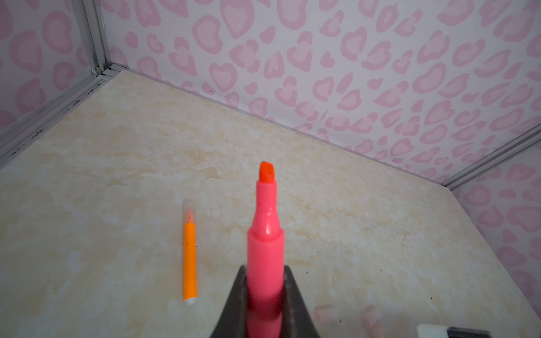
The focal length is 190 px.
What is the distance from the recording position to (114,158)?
0.32 m

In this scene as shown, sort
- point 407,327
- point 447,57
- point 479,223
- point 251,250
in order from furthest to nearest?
point 479,223 > point 447,57 > point 407,327 > point 251,250

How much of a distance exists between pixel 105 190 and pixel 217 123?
25.7 centimetres

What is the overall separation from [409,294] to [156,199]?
19.41 inches

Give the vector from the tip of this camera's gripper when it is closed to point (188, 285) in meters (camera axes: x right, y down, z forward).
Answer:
(-0.095, 0.089, 0.148)

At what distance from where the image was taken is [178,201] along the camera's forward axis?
0.31 meters

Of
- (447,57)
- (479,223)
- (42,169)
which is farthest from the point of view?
(479,223)

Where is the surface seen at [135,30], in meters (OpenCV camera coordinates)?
(-0.296, -0.299, 0.437)

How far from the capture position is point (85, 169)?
11.53 inches

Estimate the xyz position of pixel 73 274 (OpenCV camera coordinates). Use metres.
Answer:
(-0.219, 0.114, 0.219)

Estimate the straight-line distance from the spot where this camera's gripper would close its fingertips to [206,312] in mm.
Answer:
204

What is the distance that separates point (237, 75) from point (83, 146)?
1.161 feet

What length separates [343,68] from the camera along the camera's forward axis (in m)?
0.48

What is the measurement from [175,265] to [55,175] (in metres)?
0.21

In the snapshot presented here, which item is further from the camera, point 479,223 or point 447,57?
point 479,223

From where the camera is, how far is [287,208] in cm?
38.5

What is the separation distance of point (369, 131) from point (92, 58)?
2.523 ft

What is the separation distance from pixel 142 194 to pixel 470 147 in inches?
36.97

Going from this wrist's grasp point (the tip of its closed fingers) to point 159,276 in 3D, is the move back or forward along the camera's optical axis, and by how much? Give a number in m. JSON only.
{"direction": "forward", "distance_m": 0.152}

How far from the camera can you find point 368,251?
0.40m

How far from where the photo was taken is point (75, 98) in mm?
380

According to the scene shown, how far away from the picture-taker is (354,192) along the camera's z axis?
494 mm

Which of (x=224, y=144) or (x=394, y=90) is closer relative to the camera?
(x=224, y=144)

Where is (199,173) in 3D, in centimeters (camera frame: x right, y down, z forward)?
(-12.2, 0.8, 36.1)

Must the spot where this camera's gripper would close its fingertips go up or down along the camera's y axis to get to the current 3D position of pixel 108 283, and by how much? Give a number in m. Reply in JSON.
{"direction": "down", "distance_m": 0.077}

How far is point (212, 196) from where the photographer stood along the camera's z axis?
0.34 meters
